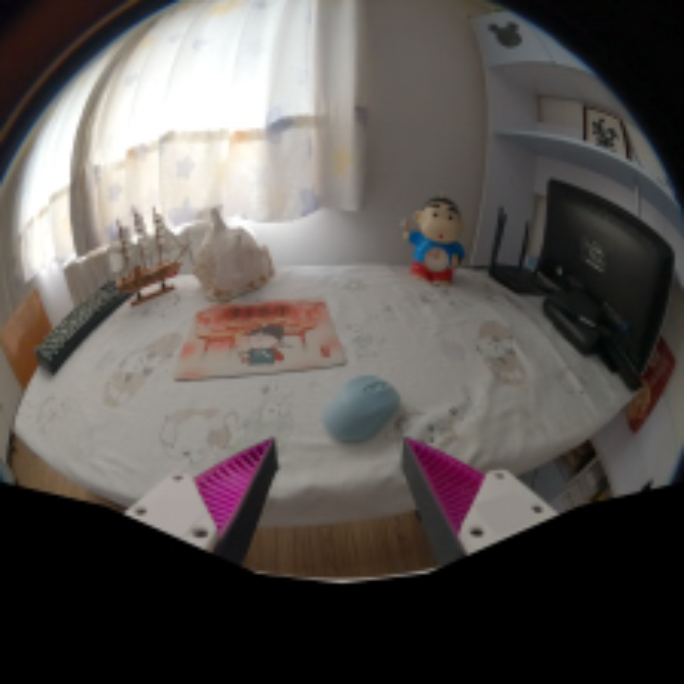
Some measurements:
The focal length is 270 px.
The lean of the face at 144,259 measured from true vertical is 1 degree.
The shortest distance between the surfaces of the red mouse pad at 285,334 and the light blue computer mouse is 0.082 m.
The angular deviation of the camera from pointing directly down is 53 degrees.
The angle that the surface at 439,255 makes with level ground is 90 degrees.
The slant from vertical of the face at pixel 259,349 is 89 degrees.
